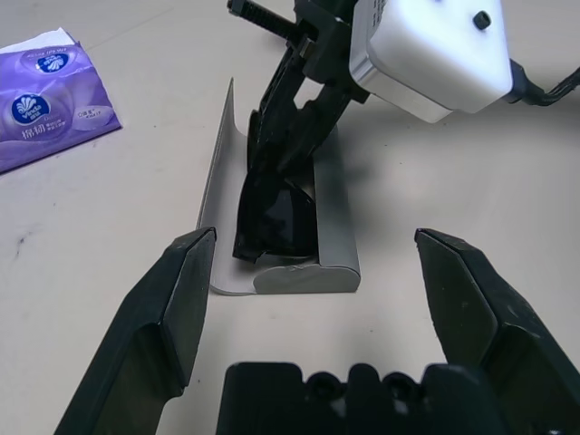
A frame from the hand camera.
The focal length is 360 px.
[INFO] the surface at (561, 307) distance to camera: 7.1 in
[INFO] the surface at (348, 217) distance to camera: 8.1 in
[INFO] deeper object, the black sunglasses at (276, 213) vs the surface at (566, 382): the black sunglasses at (276, 213)
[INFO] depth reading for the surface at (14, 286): 8.5 in
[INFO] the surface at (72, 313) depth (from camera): 7.9 in
